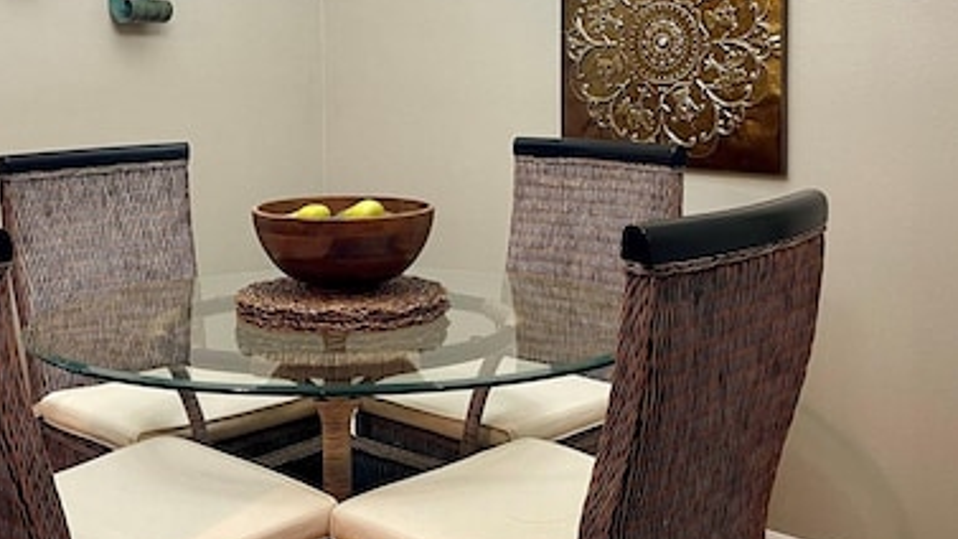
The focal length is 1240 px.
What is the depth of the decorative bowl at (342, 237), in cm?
213.3
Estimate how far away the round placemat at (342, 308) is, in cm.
213.3
